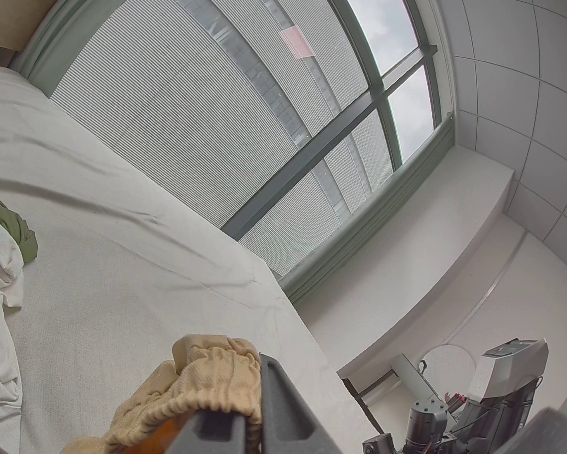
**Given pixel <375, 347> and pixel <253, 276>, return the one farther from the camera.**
pixel <375, 347>

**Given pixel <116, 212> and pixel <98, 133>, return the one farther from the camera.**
pixel <98, 133>

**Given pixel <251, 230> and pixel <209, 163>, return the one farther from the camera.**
pixel <251, 230>

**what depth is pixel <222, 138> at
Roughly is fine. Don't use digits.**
one hundred twenty centimetres

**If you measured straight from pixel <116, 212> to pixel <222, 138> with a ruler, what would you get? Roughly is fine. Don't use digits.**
eighty-eight centimetres

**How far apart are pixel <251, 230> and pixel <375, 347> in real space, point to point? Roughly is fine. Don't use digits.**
one hundred sixty-two centimetres

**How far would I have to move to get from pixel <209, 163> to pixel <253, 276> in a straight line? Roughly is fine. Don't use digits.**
seventy-two centimetres

